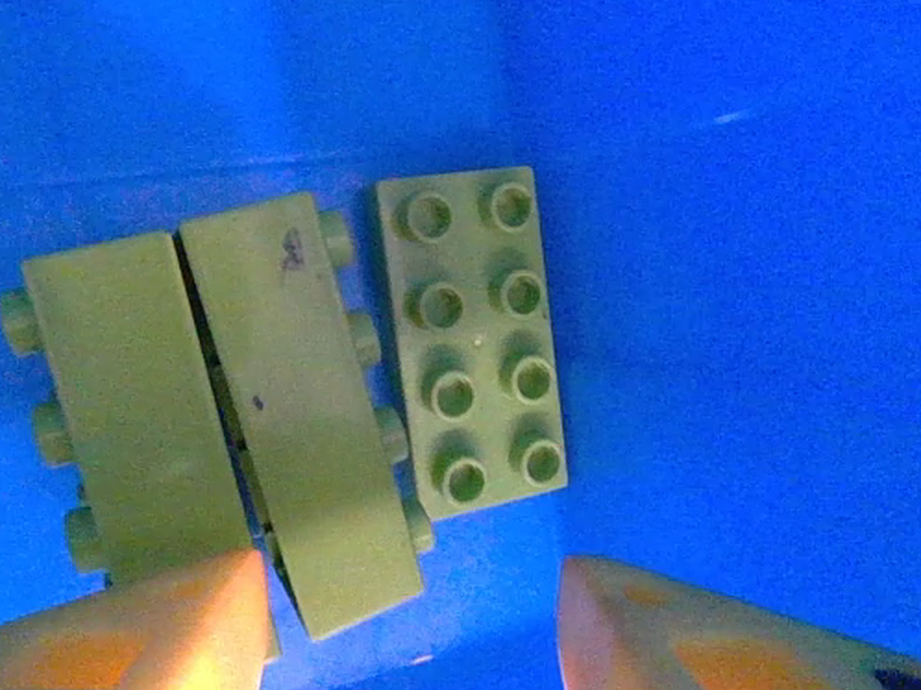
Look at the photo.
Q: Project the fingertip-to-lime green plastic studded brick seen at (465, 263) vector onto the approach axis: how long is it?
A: 57mm
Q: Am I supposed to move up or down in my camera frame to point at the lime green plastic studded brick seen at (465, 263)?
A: up
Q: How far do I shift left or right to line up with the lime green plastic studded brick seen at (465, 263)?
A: right by 9mm
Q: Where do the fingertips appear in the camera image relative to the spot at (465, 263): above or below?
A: below
